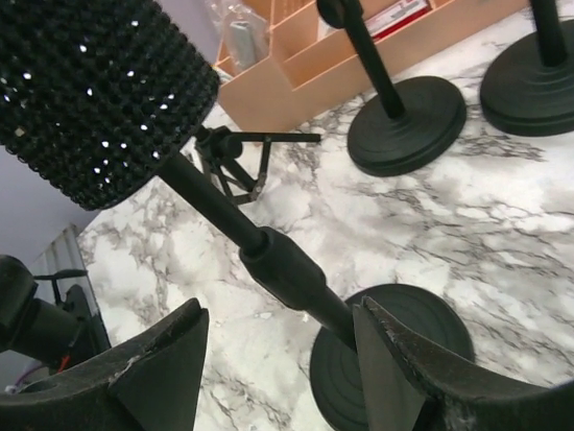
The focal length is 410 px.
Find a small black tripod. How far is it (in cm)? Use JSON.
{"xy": [219, 146], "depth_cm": 38.3}
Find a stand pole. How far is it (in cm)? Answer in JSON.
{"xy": [553, 51], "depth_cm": 29.4}
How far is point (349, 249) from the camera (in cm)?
34.4
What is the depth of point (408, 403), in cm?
7.6
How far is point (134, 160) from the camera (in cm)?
8.5
